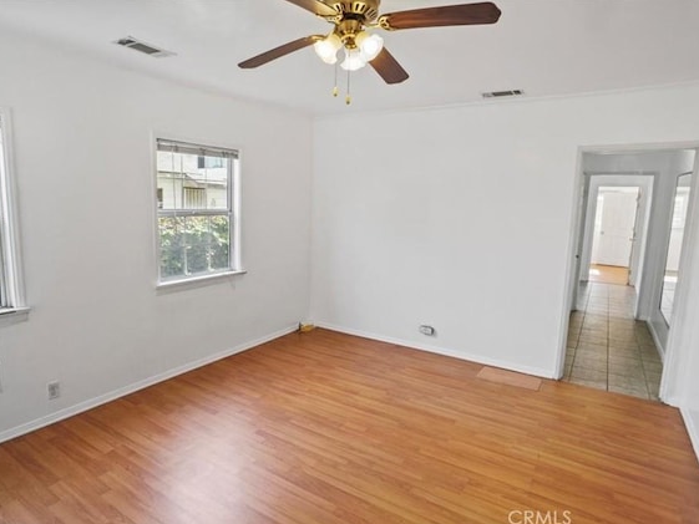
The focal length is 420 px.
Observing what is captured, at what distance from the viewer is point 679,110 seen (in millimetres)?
3174

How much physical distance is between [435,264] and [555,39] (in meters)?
2.40

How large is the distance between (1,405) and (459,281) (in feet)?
12.4

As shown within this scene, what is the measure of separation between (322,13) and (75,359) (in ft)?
9.35

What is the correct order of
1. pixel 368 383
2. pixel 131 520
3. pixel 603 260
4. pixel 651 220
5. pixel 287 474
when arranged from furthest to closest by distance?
pixel 603 260
pixel 651 220
pixel 368 383
pixel 287 474
pixel 131 520

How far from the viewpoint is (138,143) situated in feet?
10.7

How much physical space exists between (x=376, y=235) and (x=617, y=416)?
2723 millimetres

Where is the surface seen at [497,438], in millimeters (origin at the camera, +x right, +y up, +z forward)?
(1013, -1209, 2863)

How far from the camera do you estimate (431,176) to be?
4273 millimetres

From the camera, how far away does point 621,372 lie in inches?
160

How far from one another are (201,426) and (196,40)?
2523 millimetres

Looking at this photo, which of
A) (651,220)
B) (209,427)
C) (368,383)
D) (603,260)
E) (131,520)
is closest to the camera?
(131,520)

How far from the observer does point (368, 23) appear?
5.59 ft

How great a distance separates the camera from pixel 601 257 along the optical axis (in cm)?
1150

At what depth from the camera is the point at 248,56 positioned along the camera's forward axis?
2.78 meters

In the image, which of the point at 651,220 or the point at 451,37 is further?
the point at 651,220

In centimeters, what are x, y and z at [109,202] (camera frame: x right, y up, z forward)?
(-180, 45, 310)

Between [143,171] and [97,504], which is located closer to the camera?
[97,504]

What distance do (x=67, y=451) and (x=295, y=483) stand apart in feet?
4.82

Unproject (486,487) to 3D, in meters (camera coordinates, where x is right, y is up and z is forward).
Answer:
(0.77, -1.28, 2.37)

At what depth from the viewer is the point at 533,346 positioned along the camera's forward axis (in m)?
3.93

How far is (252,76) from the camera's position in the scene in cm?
327

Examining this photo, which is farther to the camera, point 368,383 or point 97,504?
point 368,383
